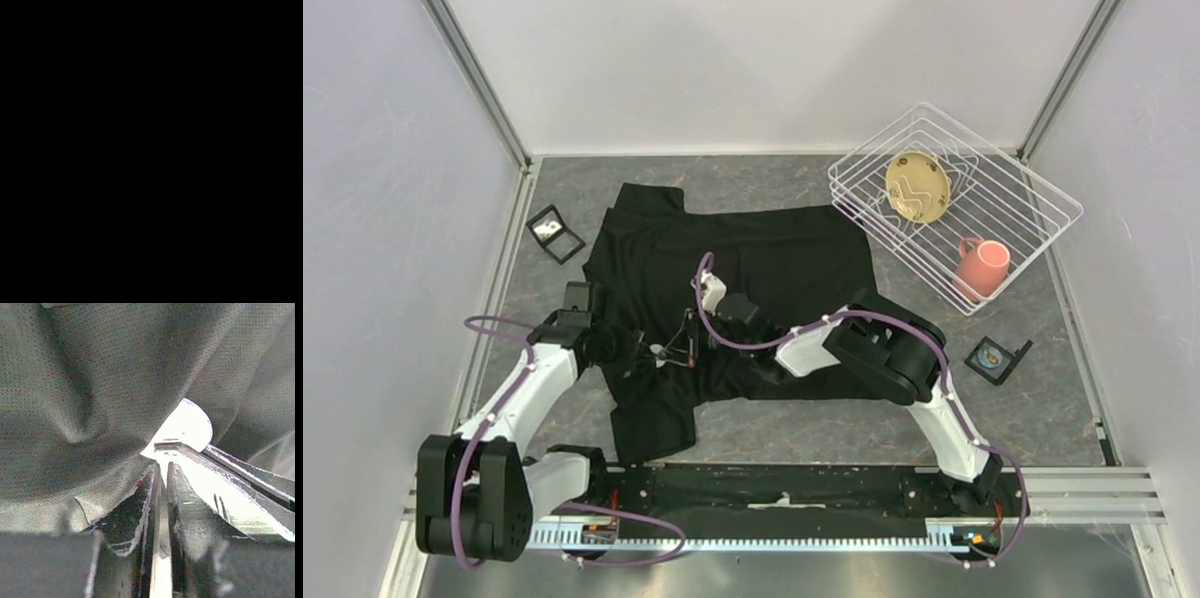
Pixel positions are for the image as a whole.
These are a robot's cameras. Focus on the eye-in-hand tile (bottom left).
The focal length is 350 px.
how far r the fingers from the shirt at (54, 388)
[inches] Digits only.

2

